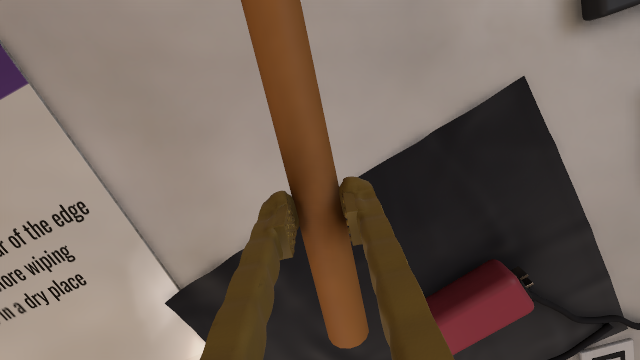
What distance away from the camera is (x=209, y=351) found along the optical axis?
0.254 feet

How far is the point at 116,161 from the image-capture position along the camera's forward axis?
0.31 meters

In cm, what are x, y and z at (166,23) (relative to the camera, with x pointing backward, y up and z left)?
(-27.3, 14.3, 14.1)

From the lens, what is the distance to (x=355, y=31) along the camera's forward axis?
27.6 centimetres

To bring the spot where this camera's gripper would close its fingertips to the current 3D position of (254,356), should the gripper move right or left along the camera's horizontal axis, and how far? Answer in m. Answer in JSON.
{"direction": "left", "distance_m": 0.017}

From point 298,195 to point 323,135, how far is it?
0.115 ft

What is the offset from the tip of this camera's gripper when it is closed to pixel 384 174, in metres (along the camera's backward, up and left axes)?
(-0.141, 0.021, -0.069)

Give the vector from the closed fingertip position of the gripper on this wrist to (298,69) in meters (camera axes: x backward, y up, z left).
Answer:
(0.032, 0.067, 0.009)

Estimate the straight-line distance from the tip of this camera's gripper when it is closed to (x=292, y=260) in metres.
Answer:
0.19

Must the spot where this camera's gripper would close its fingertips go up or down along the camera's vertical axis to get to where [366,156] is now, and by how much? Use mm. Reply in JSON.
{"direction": "up", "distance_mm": 39}

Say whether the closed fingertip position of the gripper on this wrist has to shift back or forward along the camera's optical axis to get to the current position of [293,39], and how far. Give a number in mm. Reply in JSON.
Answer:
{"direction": "back", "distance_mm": 36}

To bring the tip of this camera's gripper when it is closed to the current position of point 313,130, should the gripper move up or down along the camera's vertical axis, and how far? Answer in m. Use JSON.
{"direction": "up", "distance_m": 0.040}

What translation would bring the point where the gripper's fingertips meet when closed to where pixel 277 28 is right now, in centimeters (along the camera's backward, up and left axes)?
(3.9, 8.3, 1.8)

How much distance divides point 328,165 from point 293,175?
0.76 inches

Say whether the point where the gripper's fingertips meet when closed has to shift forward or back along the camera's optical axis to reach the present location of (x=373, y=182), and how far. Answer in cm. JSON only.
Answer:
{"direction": "forward", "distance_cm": 14.4}

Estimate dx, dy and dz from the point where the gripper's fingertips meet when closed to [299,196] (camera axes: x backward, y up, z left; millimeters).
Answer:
(11, 6, 10)

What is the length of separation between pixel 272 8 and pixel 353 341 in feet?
0.63

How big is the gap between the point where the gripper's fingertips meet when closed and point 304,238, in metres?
0.02

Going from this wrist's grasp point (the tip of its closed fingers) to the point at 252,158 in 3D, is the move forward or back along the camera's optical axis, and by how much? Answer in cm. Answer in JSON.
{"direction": "forward", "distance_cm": 13.7}

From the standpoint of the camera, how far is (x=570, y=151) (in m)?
0.31
